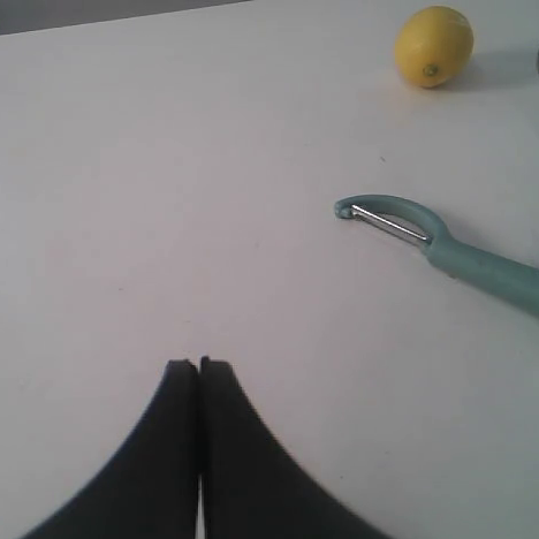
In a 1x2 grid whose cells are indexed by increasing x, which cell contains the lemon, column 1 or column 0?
Column 1.
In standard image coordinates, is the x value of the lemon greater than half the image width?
Yes.
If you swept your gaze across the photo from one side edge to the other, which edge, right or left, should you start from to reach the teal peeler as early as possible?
Right.
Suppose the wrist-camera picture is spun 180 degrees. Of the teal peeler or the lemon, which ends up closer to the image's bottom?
The lemon.
